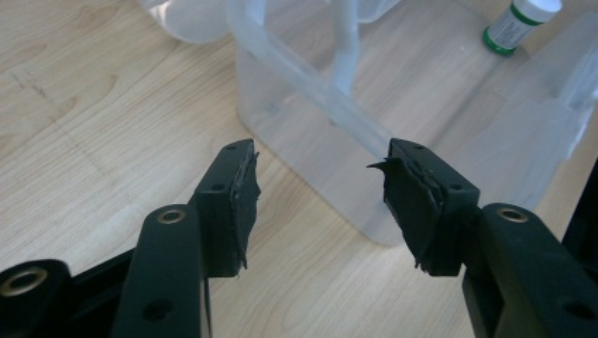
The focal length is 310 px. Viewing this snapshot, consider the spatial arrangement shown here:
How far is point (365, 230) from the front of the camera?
0.223 metres

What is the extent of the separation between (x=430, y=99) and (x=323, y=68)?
0.106 m

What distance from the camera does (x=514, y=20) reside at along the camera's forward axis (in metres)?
0.301

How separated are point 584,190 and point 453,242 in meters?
0.313

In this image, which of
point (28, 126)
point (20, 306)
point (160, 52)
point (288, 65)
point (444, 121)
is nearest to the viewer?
point (20, 306)

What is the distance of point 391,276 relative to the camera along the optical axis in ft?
0.707

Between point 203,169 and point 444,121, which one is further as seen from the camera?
point 444,121

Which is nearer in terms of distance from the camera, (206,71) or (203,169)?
(203,169)

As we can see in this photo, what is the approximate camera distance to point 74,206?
0.199 m

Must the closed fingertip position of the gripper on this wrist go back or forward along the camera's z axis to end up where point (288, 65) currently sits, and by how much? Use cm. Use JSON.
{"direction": "forward", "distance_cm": 4.0}

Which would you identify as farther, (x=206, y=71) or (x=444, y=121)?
(x=444, y=121)

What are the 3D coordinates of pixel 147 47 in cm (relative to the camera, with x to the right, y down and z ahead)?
(-12.9, -10.4, 25.9)

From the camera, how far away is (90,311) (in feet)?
0.200

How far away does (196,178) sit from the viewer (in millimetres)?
220

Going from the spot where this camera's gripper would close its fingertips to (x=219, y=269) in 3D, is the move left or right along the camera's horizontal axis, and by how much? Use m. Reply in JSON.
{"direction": "left", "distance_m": 0.026}

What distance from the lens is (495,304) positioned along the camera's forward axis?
0.066 meters

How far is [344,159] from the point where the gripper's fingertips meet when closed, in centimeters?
13.5

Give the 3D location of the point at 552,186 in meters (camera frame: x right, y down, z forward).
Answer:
(0.227, 0.016, 0.272)

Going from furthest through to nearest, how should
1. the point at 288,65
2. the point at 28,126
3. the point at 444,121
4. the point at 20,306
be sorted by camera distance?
the point at 444,121
the point at 28,126
the point at 288,65
the point at 20,306

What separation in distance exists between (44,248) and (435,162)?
22.5cm

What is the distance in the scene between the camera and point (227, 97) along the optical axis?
0.252 meters

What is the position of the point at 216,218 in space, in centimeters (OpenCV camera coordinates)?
(-2.1, 1.3, 7.8)

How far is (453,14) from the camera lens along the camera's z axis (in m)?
0.350

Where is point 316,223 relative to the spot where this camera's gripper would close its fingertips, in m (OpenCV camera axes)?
(0.008, 0.044, 0.114)

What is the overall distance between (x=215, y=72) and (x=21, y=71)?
14.2 cm

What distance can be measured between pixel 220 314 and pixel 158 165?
11.1cm

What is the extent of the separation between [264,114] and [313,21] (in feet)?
0.472
